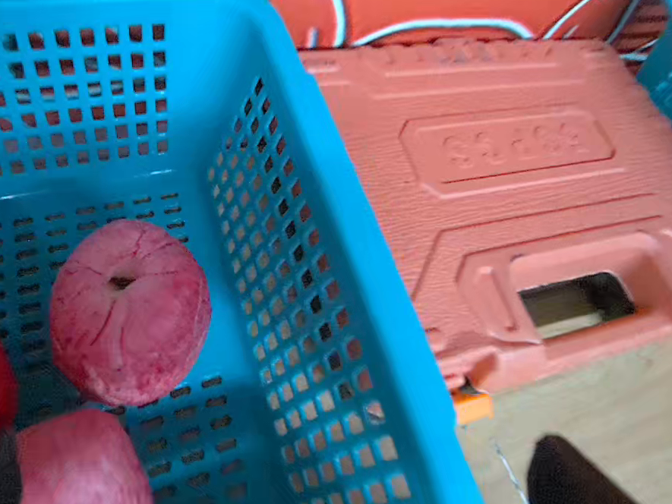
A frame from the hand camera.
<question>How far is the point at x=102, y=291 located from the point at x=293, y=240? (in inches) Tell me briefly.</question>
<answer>Best guess: 3.1 in.</answer>
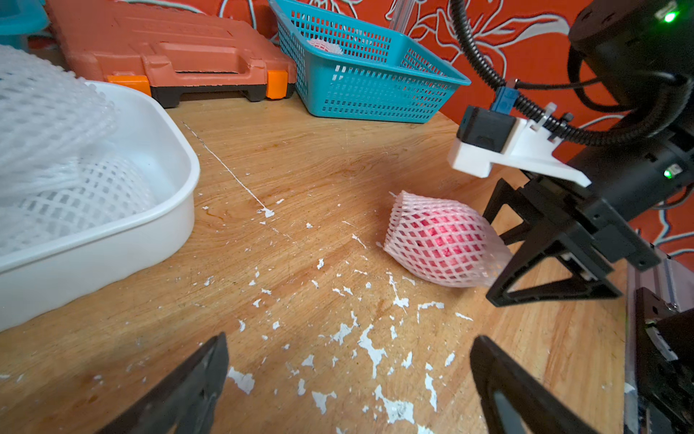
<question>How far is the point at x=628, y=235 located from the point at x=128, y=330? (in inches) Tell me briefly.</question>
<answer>Best guess: 13.0 in.</answer>
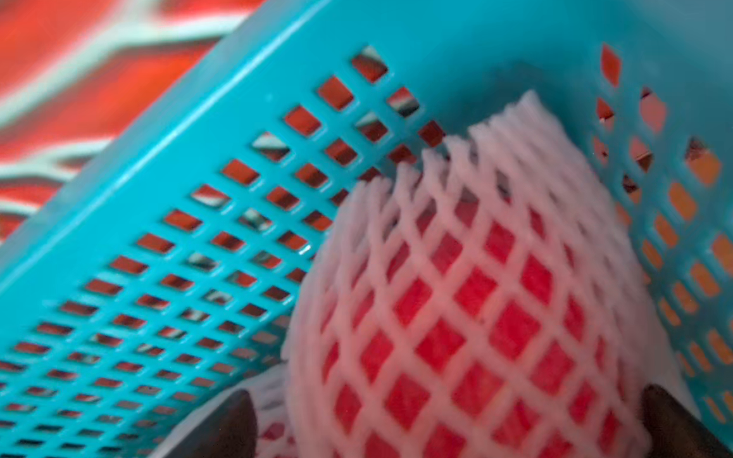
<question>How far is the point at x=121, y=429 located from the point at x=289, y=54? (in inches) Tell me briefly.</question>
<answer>Best guess: 7.3 in.</answer>
